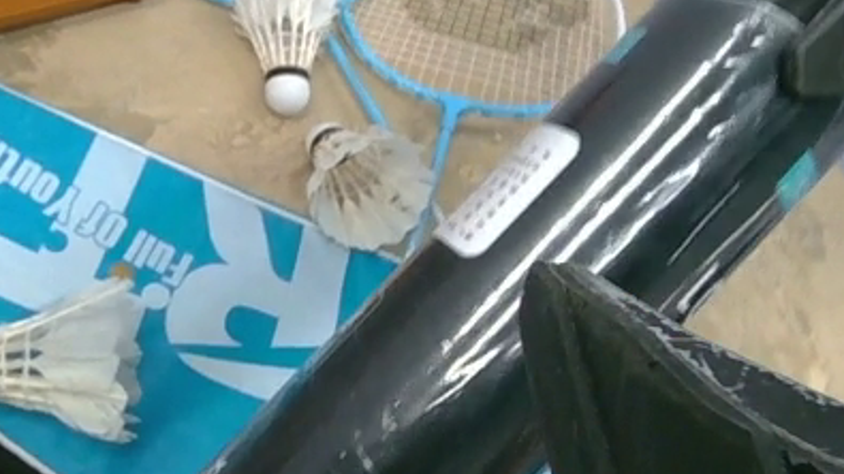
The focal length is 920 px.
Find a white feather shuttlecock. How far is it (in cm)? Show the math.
Location: (372, 176)
Opposite edges: (308, 185), (430, 190)
Size in pixels = √((430 - 308)² + (190 - 185)²) = 122 px
Physical size ≈ 6.6 cm
Distance from the camera = focal length · physical size / size in pixels = 920 · 6.6 / 122 = 49.8 cm
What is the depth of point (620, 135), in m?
0.231
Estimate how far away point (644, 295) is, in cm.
22.6
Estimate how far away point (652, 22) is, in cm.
25.0
